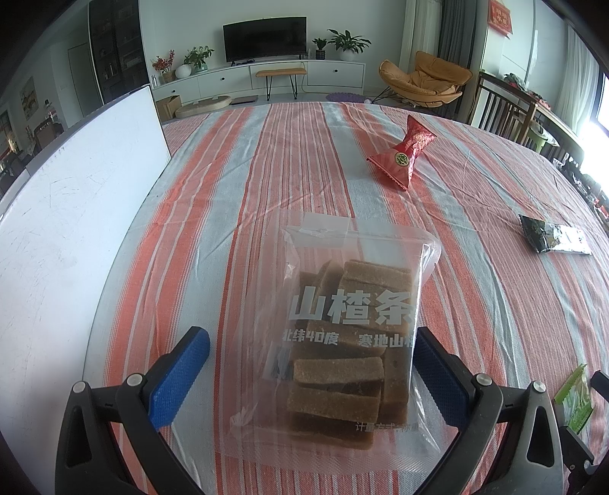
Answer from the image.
1. Next, the distance between the surface at (428, 95) and the surface at (426, 136). Say it as you would aloud.
One hundred sixty-three centimetres.
2. distance from camera to the surface at (426, 136)? Say it as you would aloud.
Twenty-one centimetres.
3. What's the depth to the surface at (127, 305)? Say it as you would aloud.
Twelve centimetres.
4. camera distance: the surface at (453, 307) less than the surface at (339, 132)?
Yes.
5. If I drew a straight line from the surface at (121, 235) to the surface at (127, 305), how long would it be? Say it as you would aloud.
Seven centimetres.
